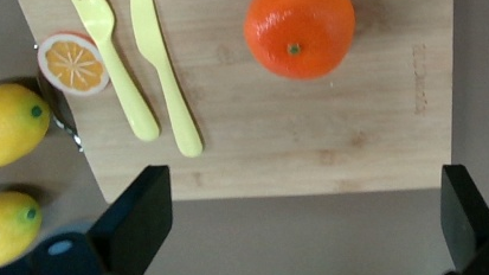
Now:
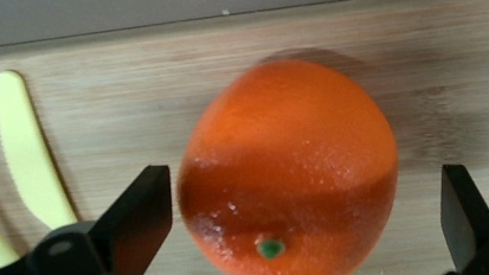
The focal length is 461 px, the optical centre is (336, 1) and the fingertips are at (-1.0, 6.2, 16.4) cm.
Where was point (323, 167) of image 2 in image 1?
[320, 15]
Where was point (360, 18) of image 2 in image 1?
out of view
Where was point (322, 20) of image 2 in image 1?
out of view
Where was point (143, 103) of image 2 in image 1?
out of view
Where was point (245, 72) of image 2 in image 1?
out of view
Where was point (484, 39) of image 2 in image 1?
out of view
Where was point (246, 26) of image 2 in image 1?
out of view
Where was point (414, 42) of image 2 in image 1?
out of view
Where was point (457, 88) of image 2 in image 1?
out of view
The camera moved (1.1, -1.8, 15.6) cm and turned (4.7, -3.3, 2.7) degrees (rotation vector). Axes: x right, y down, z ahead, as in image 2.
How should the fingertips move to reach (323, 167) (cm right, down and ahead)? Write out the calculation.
Match in image 1: (320, 15)
Lens distortion: small
Corrected for the turn = (320, 15) rotated by (-4.7, 3.3, -2.7) degrees = (348, 53)
Shift in y = 53 - 167 = -114 px
Pixels from centre = 53 - 1 = 52 px
Depth = (focal length * move down - pixels from centre * move ahead) / shift = (461 * (-1.8) - 52 * 15.6) / (-114) = (-829.8 - 811.2) / (-114) = -1641 / (-114) = 14.4 cm
Right of the camera = (x - centre x) * depth / focal length = (323 - 336) * 14.4 / 461 = -0.4 cm
Down from the camera = (y - centre y) * depth / focal length = (167 - 1) * 14.4 / 461 = 5.2 cm
Offset = (right, down, depth) - fingertips = (-0.4, 5.2, 14.4) - (-1.0, 6.2, 16.4) = (0.6, -1.0, -2.0) cm
Is that point where the fingertips would close? maybe
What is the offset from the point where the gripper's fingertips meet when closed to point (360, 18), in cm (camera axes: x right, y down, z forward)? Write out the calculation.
Match in image 1: out of view, so can't triangulate
Depth: about 17.5 cm
Right of the camera = (x - centre x) * depth / focal length = (360 - 336) * 17.5 / 461 = 0.9 cm
Down from the camera = (y - centre y) * depth / focal length = (18 - 1) * 17.5 / 461 = 0.6 cm
Offset = (right, down, depth) - fingertips = (0.9, 0.6, 17.5) - (-1.0, 6.2, 16.4) = (1.9, -5.6, 1.1) cm
Is that point where the fingertips would close? no
